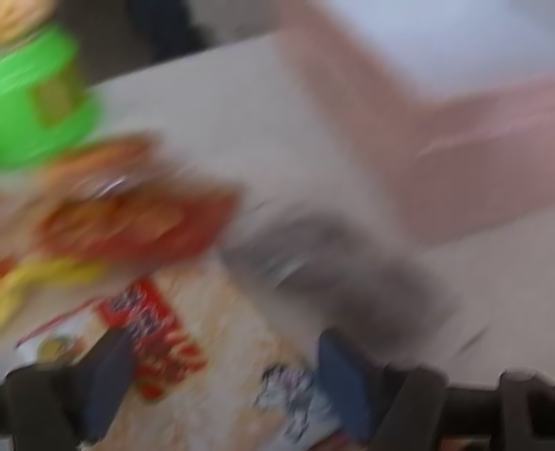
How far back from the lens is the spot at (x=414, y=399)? Its depth is about 8.8 cm.
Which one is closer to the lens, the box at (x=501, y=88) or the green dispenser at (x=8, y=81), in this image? The box is the nearer one.
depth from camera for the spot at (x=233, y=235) Roughly 22.2 cm from the viewpoint.
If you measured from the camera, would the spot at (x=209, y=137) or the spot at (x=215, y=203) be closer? Looks like the spot at (x=215, y=203).
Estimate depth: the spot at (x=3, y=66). The spot at (x=3, y=66) sits about 25.9 cm away.
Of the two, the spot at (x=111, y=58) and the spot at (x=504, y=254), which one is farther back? Probably the spot at (x=111, y=58).
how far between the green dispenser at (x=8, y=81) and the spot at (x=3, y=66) Around 0.9 cm.
